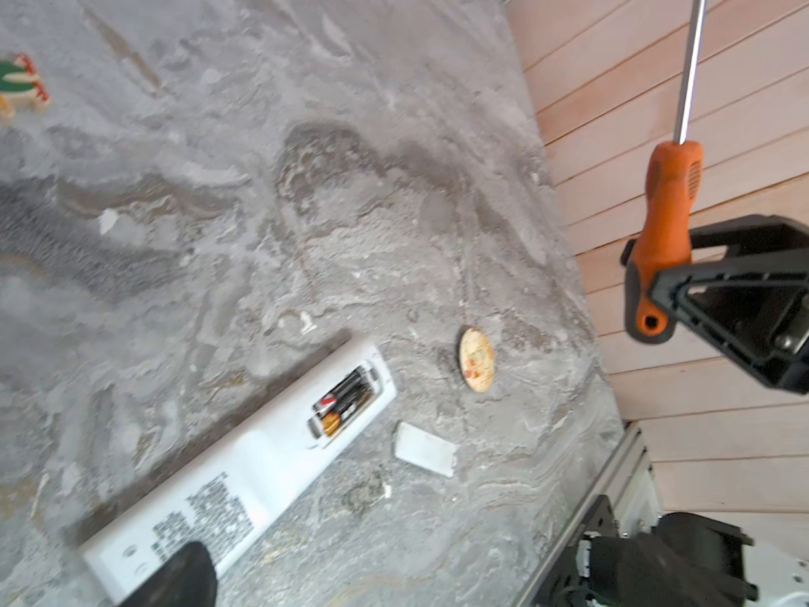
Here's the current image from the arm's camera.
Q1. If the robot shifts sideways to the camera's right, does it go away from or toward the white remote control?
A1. away from

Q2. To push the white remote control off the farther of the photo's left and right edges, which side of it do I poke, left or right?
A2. left

